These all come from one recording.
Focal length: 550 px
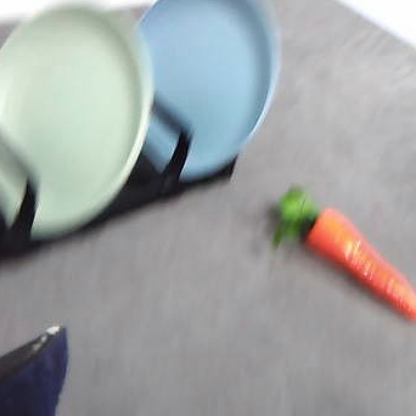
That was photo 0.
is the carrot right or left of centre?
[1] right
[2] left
1
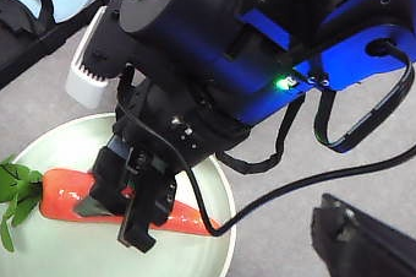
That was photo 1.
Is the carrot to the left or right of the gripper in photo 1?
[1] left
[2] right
1
